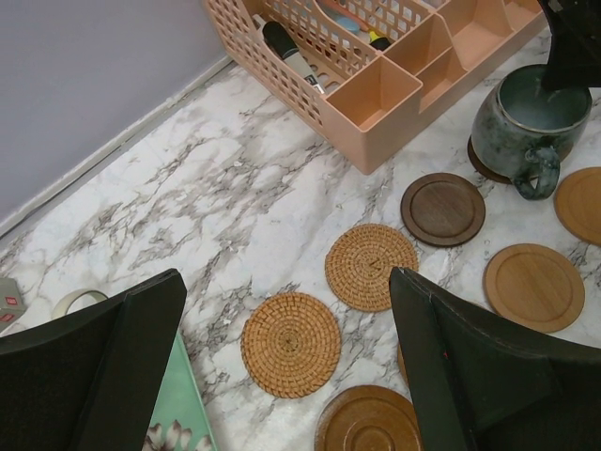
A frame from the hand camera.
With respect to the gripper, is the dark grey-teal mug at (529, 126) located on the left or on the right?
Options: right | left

right

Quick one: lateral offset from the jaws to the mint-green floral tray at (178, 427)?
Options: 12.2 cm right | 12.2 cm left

12.2 cm left

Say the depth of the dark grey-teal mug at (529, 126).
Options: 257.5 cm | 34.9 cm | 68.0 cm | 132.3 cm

34.9 cm

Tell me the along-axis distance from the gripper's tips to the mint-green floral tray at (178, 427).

0.5 cm

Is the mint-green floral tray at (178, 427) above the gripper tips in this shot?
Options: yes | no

no

